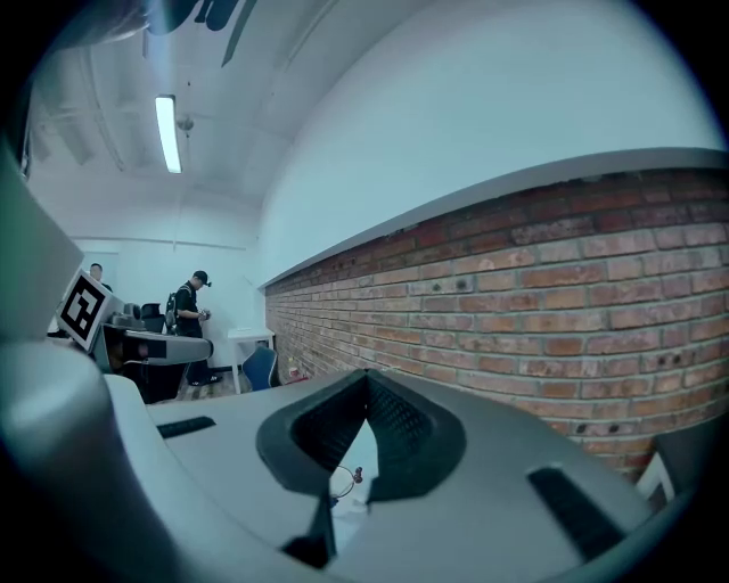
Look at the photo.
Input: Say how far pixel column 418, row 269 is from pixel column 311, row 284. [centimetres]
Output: About 89.5 cm.
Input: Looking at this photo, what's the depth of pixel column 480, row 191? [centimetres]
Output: About 35.2 cm from the camera.
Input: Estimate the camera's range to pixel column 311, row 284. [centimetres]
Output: Around 126.3 cm.
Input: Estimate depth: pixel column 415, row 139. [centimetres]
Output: 43.9 cm.
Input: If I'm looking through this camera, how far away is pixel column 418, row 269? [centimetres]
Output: Approximately 59.9 cm.
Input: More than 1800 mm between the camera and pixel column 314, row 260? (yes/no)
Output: No.
